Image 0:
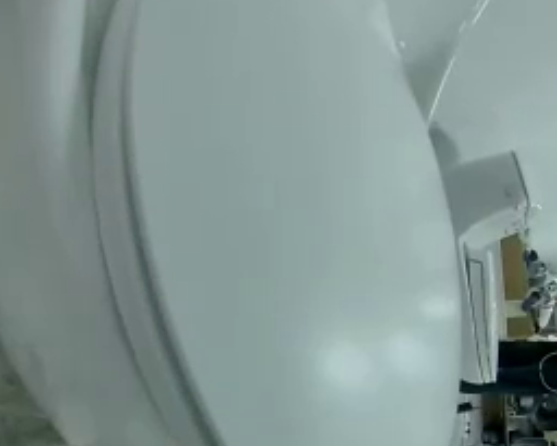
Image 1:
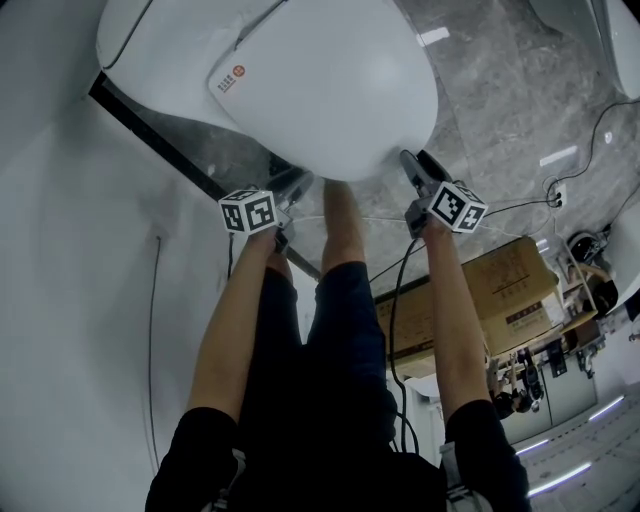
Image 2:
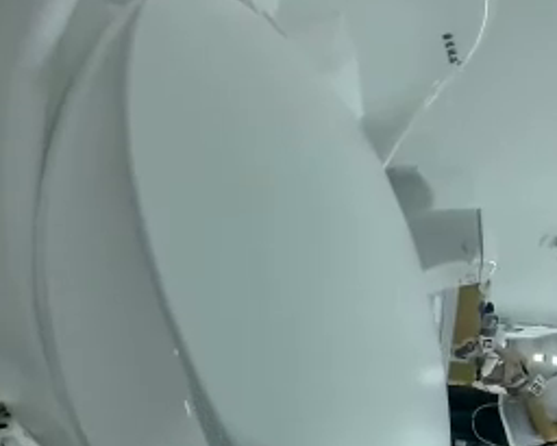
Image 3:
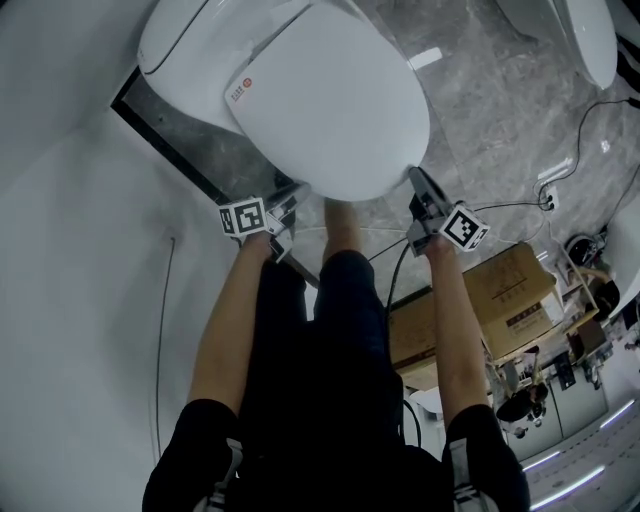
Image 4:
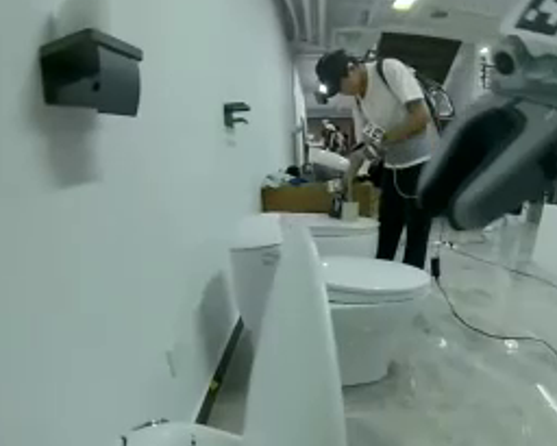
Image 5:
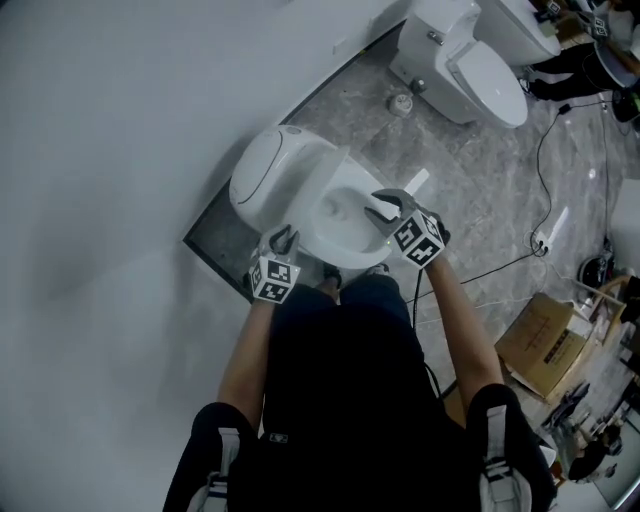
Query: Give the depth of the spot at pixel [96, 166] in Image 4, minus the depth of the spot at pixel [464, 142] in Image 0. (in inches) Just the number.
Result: -19
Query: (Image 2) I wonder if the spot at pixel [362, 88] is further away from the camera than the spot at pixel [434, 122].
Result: no
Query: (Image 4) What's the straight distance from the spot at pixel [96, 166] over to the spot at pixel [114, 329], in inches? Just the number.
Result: 13
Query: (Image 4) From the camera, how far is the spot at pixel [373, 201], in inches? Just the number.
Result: 93
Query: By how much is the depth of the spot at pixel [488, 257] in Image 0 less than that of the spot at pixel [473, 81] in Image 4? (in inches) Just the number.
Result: 157
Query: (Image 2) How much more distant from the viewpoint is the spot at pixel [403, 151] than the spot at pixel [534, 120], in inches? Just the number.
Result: 11
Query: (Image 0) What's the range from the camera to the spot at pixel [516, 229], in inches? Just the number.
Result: 43
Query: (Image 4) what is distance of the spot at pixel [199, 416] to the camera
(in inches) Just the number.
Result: 39
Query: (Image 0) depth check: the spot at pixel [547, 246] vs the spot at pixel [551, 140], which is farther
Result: spot at pixel [547, 246]
